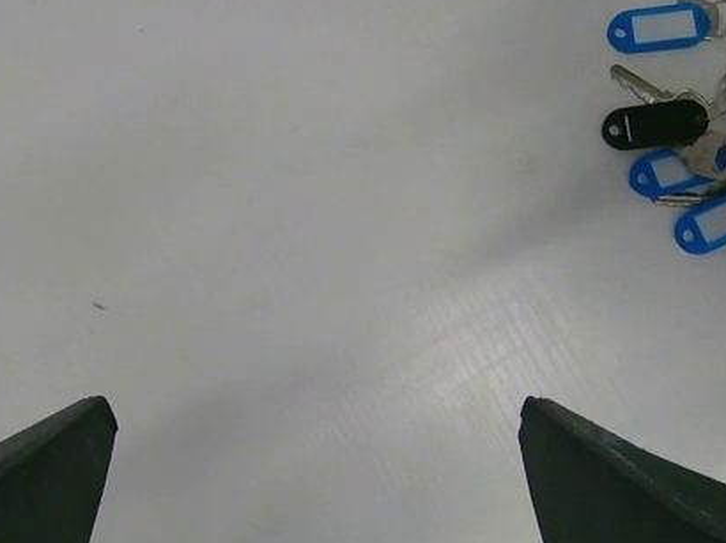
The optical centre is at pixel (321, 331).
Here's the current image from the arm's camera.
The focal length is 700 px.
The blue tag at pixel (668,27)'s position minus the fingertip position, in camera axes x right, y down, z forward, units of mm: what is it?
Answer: (176, -170, 195)
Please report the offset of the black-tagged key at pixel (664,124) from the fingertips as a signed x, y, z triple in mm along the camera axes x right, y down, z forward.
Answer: (169, -118, 186)
